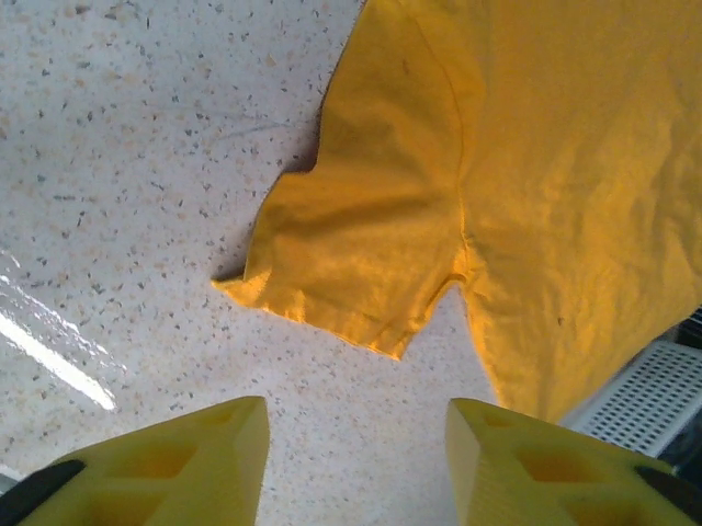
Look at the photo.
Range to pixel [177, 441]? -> It's 7.1 cm away.
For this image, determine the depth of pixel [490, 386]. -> I'd estimate 44.5 cm.
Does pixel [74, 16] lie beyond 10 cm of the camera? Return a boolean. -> true
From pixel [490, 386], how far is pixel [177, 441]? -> Close to 42.4 cm.
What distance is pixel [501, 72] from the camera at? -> Roughly 25.5 cm from the viewpoint.
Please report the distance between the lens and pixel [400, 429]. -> Maybe 38.4 cm.
